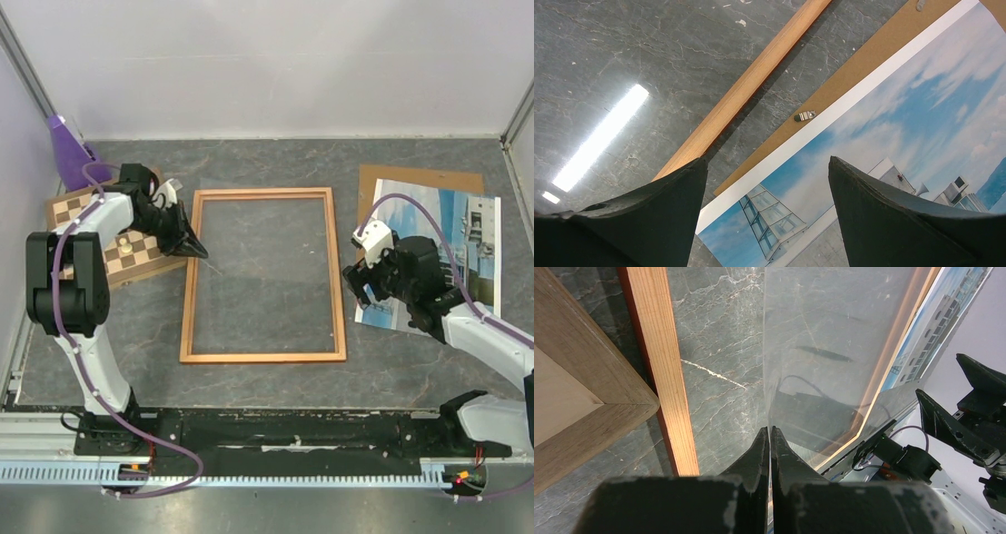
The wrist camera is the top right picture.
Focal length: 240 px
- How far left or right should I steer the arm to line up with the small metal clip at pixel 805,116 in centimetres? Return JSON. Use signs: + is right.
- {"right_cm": 3.6}
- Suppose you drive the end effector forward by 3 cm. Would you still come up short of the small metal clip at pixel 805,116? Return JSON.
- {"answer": true}
